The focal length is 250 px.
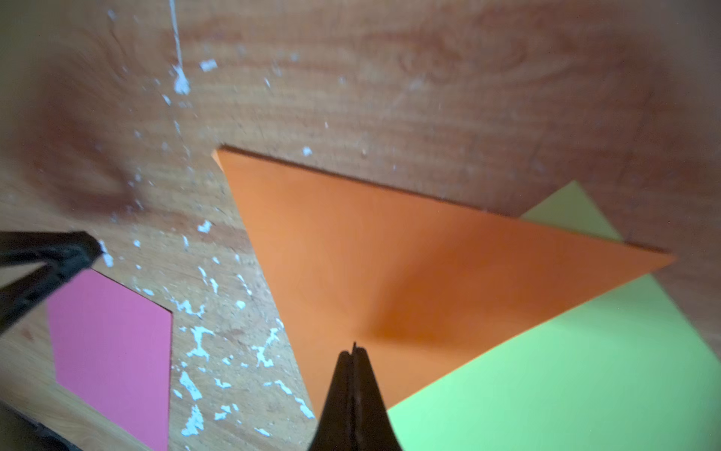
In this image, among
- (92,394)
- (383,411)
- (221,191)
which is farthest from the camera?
(92,394)

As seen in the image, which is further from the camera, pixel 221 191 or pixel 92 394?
pixel 92 394

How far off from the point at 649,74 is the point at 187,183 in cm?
21.6

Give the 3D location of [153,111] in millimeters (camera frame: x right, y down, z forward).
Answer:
(-121, -62, 153)

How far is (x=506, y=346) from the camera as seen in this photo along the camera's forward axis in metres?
0.117

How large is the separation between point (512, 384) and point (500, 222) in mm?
74

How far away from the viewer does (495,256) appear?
0.111 meters

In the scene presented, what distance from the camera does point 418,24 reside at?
0.338 feet

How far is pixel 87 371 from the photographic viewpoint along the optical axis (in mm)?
237

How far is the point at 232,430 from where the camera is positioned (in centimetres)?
18.9

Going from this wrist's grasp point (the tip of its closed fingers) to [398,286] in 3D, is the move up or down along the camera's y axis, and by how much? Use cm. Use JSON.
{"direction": "up", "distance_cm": 2.0}

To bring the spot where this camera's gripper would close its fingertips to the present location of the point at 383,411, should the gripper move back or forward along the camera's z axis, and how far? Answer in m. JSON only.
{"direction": "back", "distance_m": 0.029}

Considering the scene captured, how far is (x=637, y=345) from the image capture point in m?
0.102

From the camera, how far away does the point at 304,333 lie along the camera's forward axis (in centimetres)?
15.1

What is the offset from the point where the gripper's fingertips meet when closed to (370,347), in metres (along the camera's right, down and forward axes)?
(0.009, 0.014, 0.044)

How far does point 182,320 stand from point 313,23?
19.5 centimetres

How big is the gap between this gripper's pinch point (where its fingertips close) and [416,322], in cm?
4.5

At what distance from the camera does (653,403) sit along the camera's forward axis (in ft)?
0.342

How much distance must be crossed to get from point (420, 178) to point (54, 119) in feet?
0.854

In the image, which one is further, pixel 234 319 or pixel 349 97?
pixel 234 319

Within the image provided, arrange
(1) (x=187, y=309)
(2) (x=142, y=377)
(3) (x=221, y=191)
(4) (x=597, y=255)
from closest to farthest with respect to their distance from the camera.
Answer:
(4) (x=597, y=255) < (3) (x=221, y=191) < (1) (x=187, y=309) < (2) (x=142, y=377)

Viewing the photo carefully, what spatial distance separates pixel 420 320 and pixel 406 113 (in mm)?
92

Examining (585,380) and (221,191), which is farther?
(221,191)

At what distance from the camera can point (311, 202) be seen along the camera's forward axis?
0.435ft

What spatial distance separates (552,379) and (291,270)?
0.444 ft

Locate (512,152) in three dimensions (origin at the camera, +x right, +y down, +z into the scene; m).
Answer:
(0.064, -0.026, 0.102)

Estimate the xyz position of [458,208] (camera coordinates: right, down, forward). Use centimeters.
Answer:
(4.6, -0.5, 11.2)
